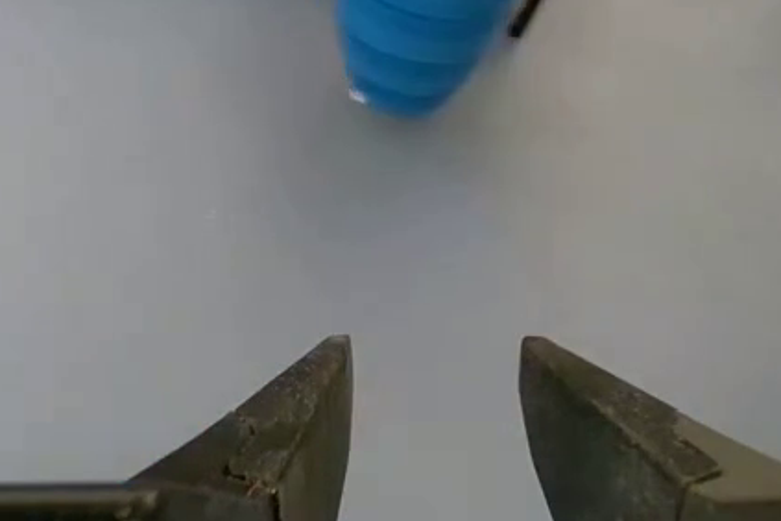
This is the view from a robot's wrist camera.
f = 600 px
**whats the distance to the blue coffee mug at [423, 12] from the gripper fingers**
17.8 cm

